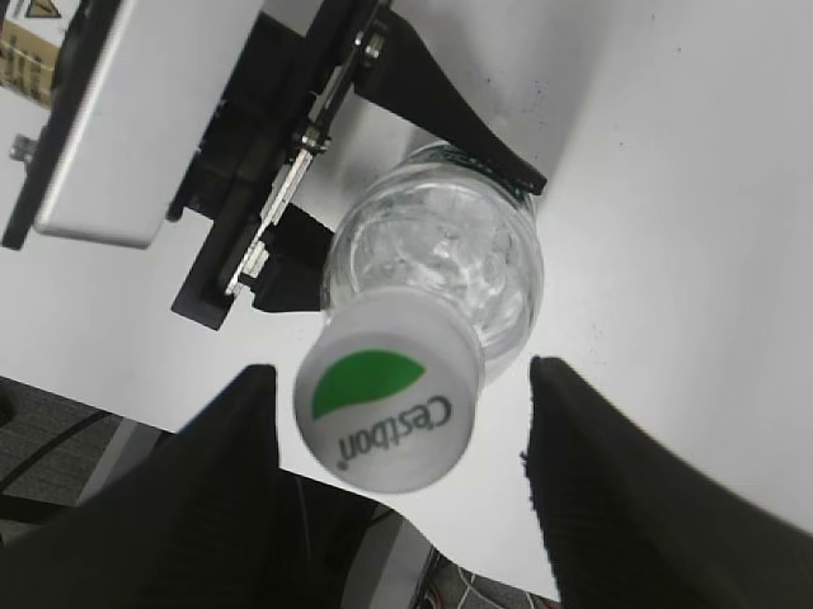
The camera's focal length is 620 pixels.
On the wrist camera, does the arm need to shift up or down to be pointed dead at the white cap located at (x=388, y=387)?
up
